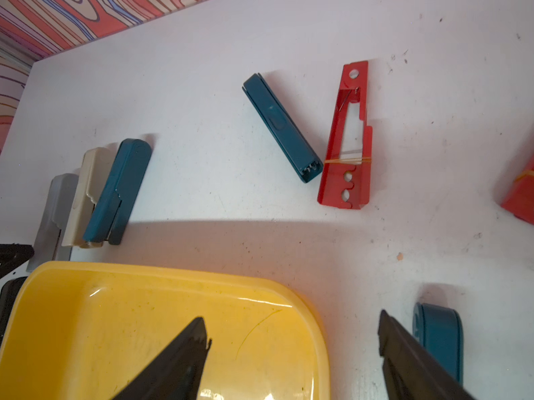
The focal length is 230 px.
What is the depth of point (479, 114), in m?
0.215
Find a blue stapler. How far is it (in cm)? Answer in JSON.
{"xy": [282, 127], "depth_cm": 24.3}
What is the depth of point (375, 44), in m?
0.268
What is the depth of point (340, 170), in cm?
23.6
